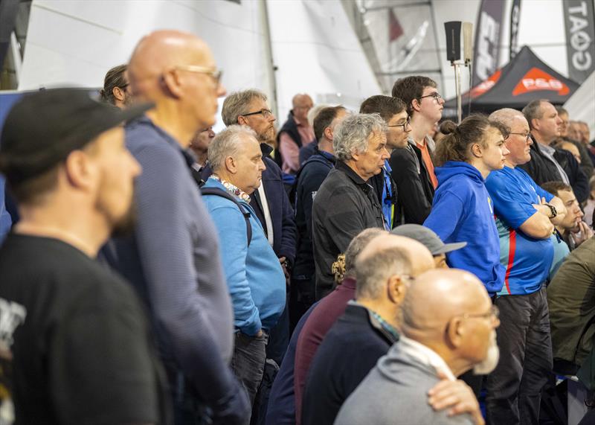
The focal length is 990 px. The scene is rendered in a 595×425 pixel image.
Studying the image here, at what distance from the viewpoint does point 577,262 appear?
18.7ft

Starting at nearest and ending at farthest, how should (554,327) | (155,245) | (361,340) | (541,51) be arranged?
(155,245)
(361,340)
(554,327)
(541,51)

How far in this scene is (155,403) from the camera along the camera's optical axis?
1.80 metres

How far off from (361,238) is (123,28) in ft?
18.6

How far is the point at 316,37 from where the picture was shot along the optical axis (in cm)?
1141

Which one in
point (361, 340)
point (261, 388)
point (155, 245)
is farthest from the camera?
point (261, 388)

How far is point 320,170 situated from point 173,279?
3.62 meters

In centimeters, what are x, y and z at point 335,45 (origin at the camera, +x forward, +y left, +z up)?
(1166, -45, 196)

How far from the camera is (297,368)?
3.63 m

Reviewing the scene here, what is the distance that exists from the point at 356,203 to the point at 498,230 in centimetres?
104

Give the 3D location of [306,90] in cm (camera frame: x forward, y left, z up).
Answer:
(1113, -10, 137)

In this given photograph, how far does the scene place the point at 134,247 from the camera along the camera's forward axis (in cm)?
243

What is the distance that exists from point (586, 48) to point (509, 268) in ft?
54.6

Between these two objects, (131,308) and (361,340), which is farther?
(361,340)

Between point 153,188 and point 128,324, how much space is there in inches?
27.2

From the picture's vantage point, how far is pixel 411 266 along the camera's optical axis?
3.19 m

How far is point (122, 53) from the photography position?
883 cm

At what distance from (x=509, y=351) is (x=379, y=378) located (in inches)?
109

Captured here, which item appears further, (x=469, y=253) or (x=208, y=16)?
(x=208, y=16)

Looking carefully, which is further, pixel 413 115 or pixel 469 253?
pixel 413 115

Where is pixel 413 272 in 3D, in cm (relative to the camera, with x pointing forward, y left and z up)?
(319, -38, -19)

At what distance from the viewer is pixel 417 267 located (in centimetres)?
319

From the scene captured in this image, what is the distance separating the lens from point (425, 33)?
2195cm
